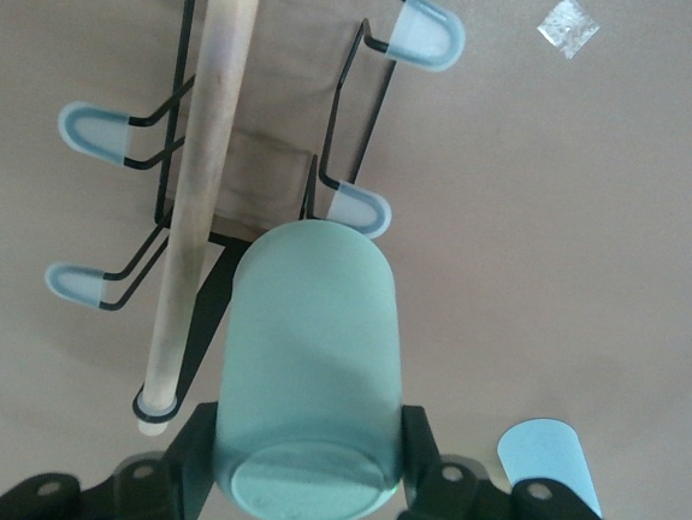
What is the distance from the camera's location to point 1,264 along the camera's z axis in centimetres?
37.5

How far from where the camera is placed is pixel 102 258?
36.9cm

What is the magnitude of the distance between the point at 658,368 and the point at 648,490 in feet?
0.540

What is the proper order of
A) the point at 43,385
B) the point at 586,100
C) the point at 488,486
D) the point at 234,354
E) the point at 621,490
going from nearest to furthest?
the point at 488,486 < the point at 234,354 < the point at 586,100 < the point at 43,385 < the point at 621,490

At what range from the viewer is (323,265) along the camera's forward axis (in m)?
0.164

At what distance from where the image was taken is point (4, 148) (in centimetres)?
32.8

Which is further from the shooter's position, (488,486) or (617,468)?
(617,468)

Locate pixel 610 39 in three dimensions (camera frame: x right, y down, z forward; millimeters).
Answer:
(161, -135, 281)

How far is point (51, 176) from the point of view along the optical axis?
33.7 centimetres

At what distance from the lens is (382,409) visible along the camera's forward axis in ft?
0.426

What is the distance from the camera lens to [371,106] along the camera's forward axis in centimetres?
30.6

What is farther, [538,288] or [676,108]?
[538,288]

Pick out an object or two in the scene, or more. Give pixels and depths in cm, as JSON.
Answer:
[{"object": "grey-tipped peg", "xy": [362, 207], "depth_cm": 18.0}, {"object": "mint green cup", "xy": [307, 353], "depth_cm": 13.5}, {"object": "rod", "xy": [202, 184], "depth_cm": 15.3}]

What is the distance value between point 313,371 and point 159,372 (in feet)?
0.299

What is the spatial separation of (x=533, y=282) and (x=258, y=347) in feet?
0.925

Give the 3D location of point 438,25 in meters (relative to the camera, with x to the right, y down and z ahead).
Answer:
(0.030, -0.076, 0.150)

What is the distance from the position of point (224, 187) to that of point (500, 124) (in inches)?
7.72

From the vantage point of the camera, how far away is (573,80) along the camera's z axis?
0.293 metres
